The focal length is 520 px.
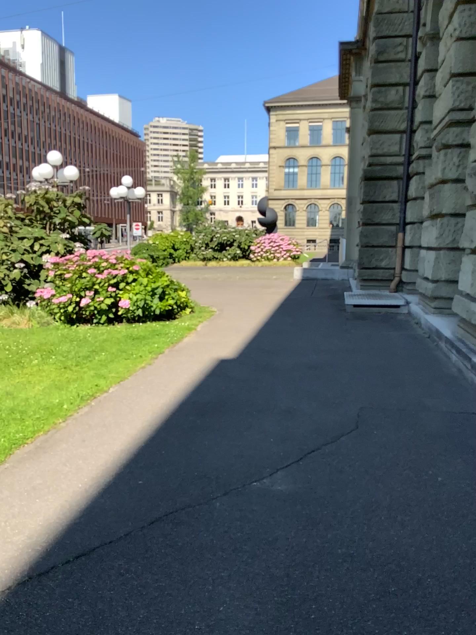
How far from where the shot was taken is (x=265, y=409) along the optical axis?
447 centimetres

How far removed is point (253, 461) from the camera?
348 centimetres

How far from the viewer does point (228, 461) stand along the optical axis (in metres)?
3.47

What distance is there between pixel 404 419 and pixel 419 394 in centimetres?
68

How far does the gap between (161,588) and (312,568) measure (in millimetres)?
686

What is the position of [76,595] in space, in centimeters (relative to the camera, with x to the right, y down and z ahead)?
(-68, 121, 221)

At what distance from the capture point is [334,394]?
15.9 feet

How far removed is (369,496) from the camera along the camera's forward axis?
301 cm

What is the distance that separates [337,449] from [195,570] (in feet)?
5.22

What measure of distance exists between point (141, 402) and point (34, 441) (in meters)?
1.06

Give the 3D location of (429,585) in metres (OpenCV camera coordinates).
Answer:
(0.83, 1.19, 2.25)

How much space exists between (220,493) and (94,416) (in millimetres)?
1591

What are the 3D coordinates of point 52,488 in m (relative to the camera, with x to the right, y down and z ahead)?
(-1.10, 1.06, 3.09)

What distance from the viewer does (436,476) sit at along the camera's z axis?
10.7 feet

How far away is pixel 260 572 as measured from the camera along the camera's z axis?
235 cm

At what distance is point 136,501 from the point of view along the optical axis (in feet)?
9.72

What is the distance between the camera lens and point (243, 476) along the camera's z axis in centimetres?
327
